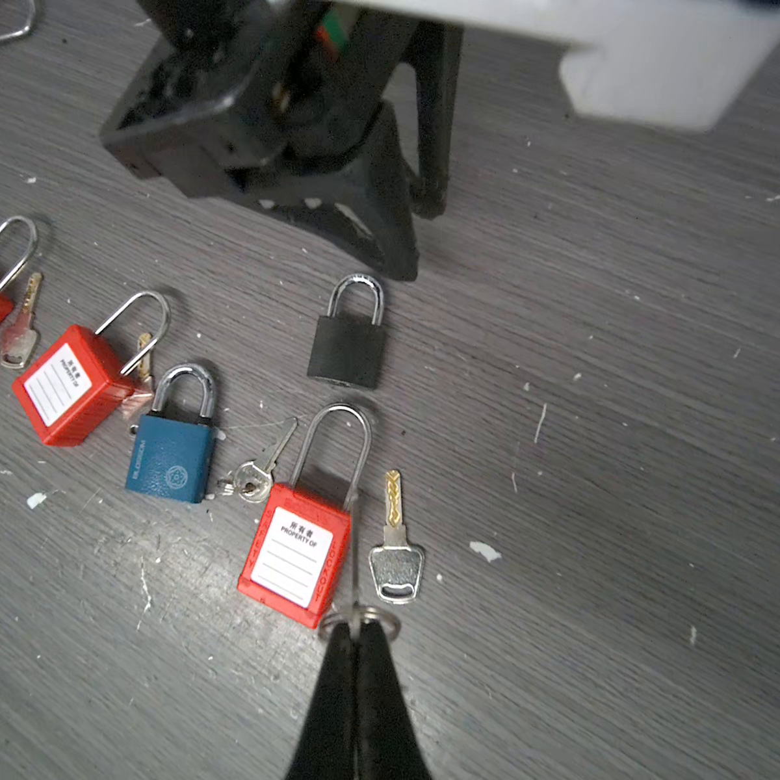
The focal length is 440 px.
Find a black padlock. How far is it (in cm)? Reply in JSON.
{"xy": [346, 351], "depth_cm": 19.9}
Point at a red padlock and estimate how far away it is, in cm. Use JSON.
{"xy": [296, 546], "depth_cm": 18.2}
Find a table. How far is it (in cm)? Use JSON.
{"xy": [707, 405], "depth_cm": 18.0}
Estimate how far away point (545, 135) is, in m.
0.210
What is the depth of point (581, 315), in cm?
19.5
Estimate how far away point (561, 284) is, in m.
0.198
